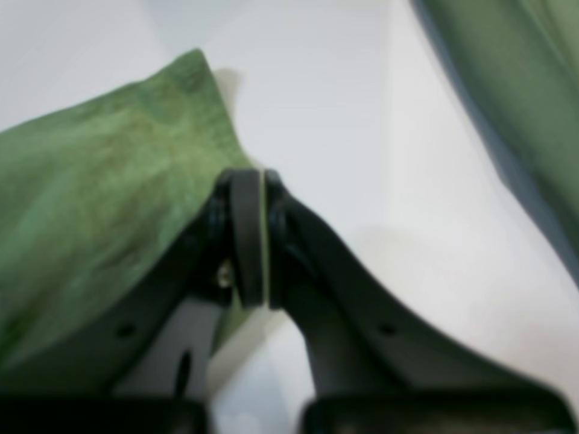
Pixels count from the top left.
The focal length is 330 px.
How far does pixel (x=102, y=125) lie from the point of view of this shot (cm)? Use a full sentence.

In this image, the depth of pixel (x=102, y=125) is roughly 17.1 cm.

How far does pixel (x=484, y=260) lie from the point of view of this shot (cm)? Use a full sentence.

In this image, the depth of pixel (x=484, y=260) is roughly 17.6 cm.

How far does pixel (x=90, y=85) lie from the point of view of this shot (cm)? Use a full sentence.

In this image, the depth of pixel (x=90, y=85) is roughly 18.1 cm.

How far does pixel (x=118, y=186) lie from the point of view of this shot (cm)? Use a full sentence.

In this image, the depth of pixel (x=118, y=186) is roughly 15.7 cm.

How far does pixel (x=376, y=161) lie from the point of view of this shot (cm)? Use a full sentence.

In this image, the depth of pixel (x=376, y=161) is roughly 18.5 cm.

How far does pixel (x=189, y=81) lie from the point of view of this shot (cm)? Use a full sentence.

In this image, the depth of pixel (x=189, y=81) is roughly 18.1 cm.

